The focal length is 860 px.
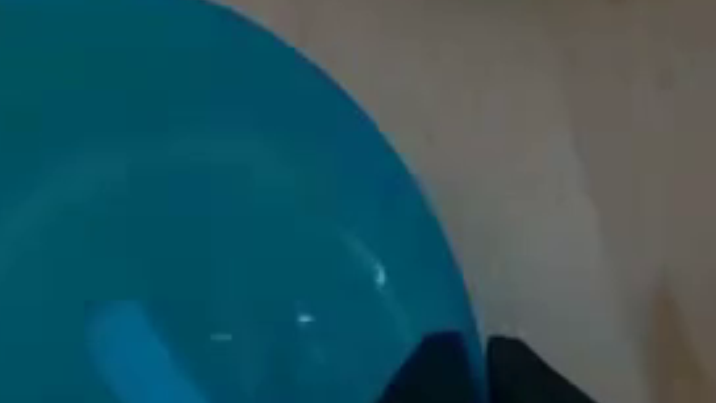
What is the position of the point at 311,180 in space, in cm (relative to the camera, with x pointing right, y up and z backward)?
(-0.7, 0.3, -14.0)

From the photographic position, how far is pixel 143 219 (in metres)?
0.142

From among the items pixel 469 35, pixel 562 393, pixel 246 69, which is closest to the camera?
pixel 562 393

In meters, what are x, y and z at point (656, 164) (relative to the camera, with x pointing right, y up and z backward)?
(0.052, 0.006, -0.147)

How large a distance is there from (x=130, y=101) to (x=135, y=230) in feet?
0.069

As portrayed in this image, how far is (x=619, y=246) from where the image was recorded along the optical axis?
0.480ft

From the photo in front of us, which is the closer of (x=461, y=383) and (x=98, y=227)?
(x=461, y=383)

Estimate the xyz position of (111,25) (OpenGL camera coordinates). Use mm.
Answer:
(-39, 28, -138)

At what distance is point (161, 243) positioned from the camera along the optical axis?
0.465 feet

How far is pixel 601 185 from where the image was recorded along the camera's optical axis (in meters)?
0.149

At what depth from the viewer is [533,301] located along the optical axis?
149 millimetres

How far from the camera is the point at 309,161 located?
0.140m

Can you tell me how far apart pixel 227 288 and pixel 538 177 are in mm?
58

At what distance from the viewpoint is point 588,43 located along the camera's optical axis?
0.154m

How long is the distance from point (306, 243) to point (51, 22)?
0.054 m

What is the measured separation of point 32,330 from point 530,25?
0.102m

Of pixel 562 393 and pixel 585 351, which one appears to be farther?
pixel 585 351

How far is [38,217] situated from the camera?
0.464 feet

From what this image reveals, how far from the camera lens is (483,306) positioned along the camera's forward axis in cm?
15.2

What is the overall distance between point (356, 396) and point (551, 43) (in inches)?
2.85

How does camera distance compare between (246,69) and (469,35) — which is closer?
(246,69)

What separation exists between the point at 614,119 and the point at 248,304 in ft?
0.234

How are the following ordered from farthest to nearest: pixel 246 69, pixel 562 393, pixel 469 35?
1. pixel 469 35
2. pixel 246 69
3. pixel 562 393
